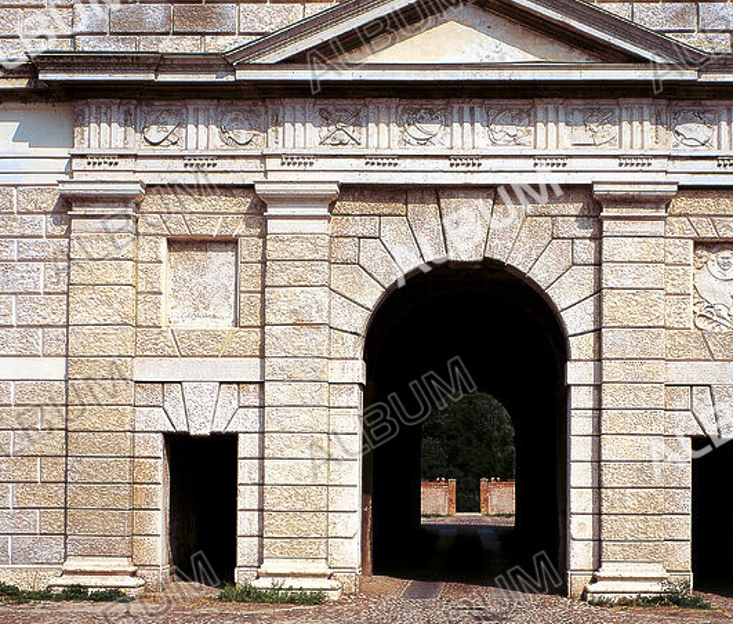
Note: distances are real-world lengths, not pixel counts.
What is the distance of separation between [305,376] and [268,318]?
2.71 ft

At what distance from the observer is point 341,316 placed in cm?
1515

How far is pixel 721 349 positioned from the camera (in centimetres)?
1466

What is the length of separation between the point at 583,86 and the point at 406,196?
2.51 m

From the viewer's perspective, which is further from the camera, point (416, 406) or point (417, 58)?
point (416, 406)

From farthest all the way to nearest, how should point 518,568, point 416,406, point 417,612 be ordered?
1. point 416,406
2. point 518,568
3. point 417,612

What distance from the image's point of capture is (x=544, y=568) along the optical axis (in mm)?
16559

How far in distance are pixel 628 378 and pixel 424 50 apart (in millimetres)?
4640

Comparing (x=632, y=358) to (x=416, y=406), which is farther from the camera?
(x=416, y=406)

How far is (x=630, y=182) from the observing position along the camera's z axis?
14.6 m

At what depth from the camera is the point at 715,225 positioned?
1469 cm

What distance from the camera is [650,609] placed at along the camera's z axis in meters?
14.1

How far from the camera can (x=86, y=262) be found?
604 inches

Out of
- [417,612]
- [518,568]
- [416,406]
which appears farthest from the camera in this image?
[416,406]

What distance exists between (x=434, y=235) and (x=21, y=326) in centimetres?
515

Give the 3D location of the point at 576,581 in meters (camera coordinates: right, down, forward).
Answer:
(2.46, 3.16, 14.61)

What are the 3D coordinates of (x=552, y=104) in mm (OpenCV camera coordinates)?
(2238, -2499, 14727)

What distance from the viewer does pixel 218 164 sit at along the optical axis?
15.3 metres

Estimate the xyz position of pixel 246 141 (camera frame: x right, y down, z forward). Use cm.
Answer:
(-146, -208, 1523)

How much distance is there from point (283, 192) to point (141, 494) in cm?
400

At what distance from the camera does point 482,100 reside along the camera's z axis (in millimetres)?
14862

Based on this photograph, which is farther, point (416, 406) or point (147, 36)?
point (416, 406)

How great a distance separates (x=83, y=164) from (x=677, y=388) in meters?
7.67
